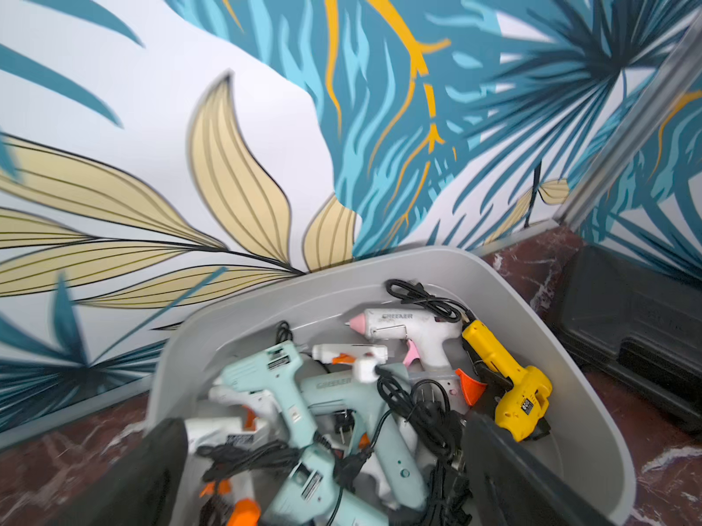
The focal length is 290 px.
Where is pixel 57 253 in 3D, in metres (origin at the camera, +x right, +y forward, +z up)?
(-0.272, 0.247, 0.009)

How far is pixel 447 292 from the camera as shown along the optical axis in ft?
1.648

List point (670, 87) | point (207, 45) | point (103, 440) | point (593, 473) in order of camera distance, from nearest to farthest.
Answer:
1. point (207, 45)
2. point (593, 473)
3. point (103, 440)
4. point (670, 87)

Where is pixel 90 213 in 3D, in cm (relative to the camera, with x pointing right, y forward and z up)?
(-23.1, 23.9, 4.1)

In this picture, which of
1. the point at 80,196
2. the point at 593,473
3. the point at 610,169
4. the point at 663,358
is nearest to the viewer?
the point at 80,196

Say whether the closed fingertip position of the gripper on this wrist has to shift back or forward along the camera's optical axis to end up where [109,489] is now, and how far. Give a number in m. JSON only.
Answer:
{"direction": "back", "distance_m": 0.035}

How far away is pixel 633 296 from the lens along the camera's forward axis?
0.460 m

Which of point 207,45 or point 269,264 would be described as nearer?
point 207,45

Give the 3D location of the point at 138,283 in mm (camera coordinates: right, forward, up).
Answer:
(-238, 309, -22)

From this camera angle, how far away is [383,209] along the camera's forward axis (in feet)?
1.370

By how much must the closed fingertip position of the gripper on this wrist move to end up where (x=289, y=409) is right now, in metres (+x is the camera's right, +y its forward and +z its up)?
(-0.061, 0.231, -0.103)

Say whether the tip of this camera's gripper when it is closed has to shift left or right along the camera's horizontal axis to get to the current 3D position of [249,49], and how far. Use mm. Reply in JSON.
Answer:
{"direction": "left", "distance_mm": 70}

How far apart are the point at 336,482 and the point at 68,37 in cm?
40.2

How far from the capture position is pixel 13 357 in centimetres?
29.5

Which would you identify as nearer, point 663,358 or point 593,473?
point 593,473

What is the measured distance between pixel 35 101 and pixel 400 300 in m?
0.454

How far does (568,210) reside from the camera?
0.656 m

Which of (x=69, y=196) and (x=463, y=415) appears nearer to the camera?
(x=69, y=196)

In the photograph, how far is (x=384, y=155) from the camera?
1.163 ft

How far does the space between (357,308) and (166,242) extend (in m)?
0.286

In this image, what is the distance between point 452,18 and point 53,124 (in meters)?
0.340

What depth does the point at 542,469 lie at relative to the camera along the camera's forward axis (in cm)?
7.5

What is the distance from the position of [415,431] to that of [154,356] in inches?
14.36

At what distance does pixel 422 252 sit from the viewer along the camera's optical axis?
0.454m

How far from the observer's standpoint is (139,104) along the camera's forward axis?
20.8cm

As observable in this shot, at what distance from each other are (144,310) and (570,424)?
0.516 m

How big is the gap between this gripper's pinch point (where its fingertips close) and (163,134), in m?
0.247
